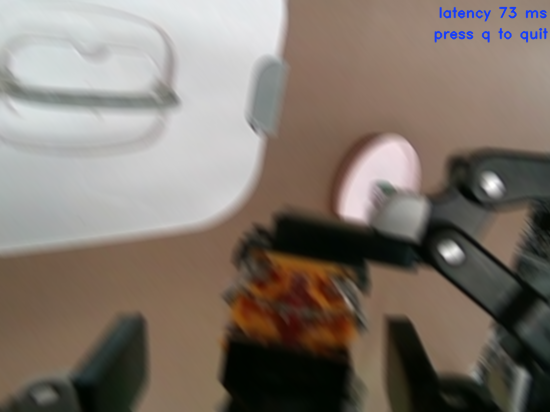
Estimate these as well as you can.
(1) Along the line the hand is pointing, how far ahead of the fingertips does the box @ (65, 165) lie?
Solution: 192 mm
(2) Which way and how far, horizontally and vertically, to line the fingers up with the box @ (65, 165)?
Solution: Left 147 mm; up 40 mm
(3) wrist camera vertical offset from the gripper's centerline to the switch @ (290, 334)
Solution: Up 25 mm
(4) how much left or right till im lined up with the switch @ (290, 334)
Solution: Right 9 mm
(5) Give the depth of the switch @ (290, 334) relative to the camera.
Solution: 120 mm
